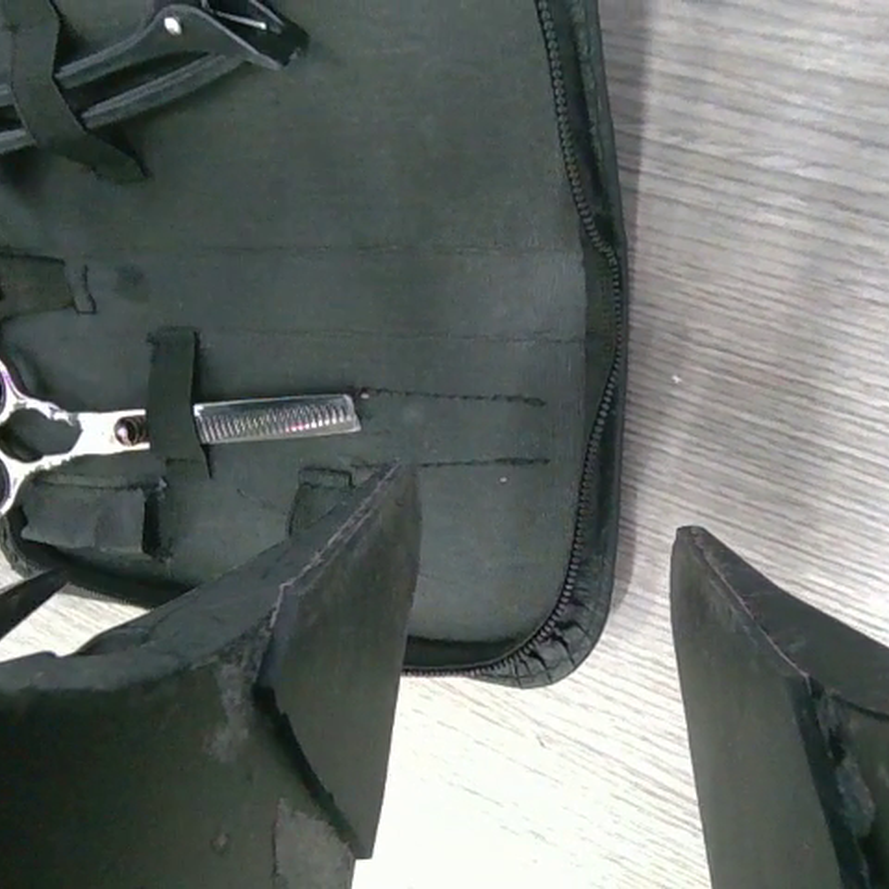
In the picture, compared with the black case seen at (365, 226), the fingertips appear lower.
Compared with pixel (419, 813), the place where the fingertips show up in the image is higher.
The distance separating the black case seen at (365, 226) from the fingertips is 0.097m.
